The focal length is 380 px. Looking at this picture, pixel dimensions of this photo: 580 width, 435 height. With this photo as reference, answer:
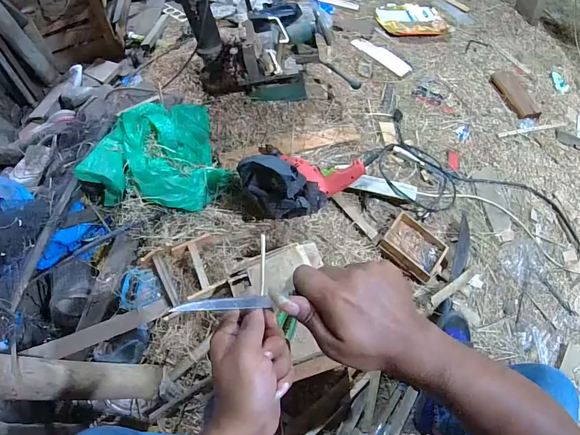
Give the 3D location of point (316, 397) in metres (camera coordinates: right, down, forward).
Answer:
(0.068, 0.377, 0.747)

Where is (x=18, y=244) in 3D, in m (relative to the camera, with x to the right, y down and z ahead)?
(-0.605, 0.042, 0.697)

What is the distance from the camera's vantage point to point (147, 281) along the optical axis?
2.819 feet

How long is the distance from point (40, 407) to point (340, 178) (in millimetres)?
940

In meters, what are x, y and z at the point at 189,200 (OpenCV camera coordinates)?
(-0.242, -0.042, 0.898)

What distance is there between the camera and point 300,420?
0.73 meters

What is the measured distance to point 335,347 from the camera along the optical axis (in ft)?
0.98

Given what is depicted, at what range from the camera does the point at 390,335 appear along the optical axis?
1.001 ft

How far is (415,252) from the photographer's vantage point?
92.4cm

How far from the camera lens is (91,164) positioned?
80.2 centimetres

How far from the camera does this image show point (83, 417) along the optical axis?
74.8 centimetres

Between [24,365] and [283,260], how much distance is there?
20.10 inches

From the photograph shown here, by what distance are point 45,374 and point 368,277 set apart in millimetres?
567

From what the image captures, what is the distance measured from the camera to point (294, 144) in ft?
3.43

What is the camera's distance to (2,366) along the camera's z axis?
451 mm

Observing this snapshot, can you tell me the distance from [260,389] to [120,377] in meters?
0.55
